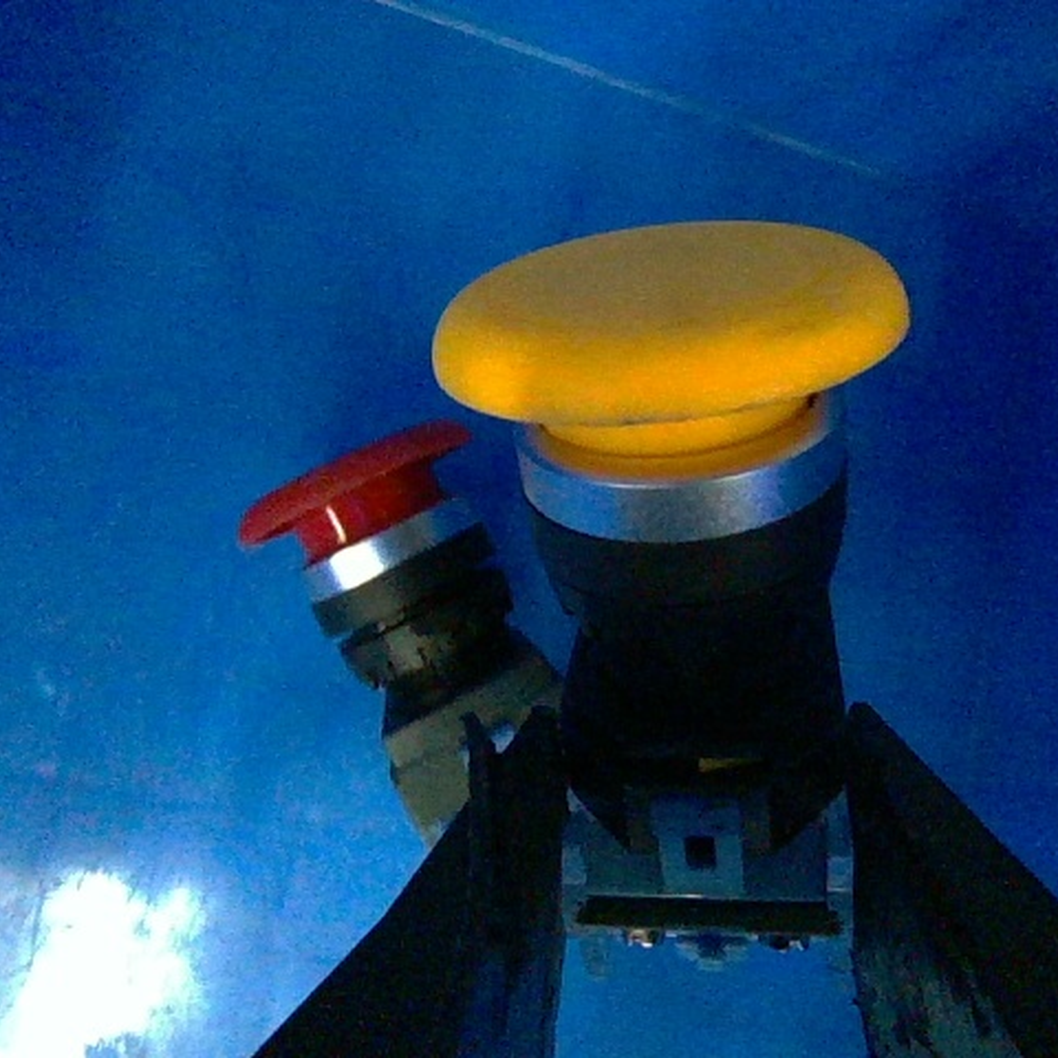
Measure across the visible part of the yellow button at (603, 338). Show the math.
Real size ~ 4.0 cm
Edges: (435, 338), (902, 338)
Size in pixels = 902 - 435 = 467 px
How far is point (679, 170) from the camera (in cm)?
20.5
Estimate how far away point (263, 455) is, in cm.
17.8
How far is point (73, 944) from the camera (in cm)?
16.2
